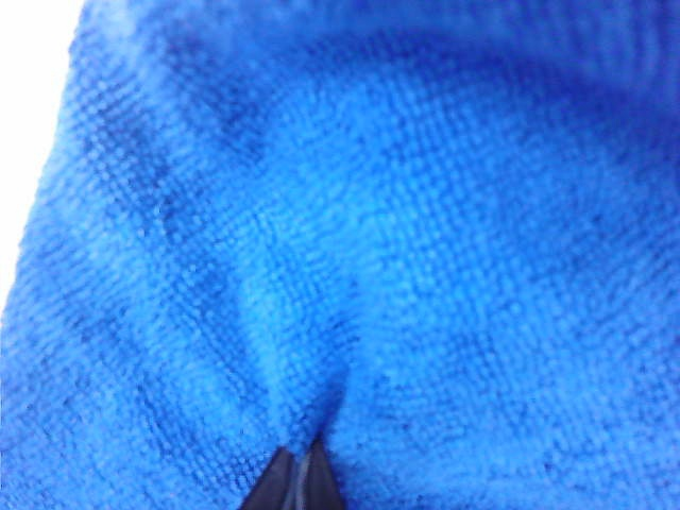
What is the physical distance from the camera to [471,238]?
0.085 meters

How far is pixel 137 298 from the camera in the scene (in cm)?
9.9

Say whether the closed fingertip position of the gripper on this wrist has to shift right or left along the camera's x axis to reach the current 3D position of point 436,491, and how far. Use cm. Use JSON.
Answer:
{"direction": "right", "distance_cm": 2.7}

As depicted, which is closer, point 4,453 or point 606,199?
point 606,199

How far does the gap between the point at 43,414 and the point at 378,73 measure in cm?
9.8

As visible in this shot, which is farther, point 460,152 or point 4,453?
point 4,453

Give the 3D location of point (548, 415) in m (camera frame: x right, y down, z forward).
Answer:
(0.037, 0.030, 0.089)

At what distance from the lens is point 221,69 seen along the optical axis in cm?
8.5

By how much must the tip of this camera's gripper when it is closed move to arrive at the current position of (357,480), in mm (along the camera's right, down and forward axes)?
(11, 8, 1)

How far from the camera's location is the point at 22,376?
0.101 metres

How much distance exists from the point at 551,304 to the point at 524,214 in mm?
17

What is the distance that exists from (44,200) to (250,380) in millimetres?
52

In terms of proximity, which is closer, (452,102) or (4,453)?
(452,102)

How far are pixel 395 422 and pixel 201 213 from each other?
56 millimetres

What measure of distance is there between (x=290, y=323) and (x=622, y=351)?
59mm

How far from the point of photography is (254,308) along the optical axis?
0.096m

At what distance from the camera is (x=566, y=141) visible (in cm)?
8.1

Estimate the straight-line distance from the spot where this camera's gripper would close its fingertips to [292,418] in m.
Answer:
0.007

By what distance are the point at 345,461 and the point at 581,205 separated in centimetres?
6.5

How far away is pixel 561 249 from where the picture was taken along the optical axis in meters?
0.084

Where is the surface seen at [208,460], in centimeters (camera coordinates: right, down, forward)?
(-2.9, 4.3, 10.1)

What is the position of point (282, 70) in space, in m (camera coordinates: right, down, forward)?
(-0.011, -0.032, 0.085)

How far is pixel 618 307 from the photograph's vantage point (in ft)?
0.274

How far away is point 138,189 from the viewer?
3.63 inches
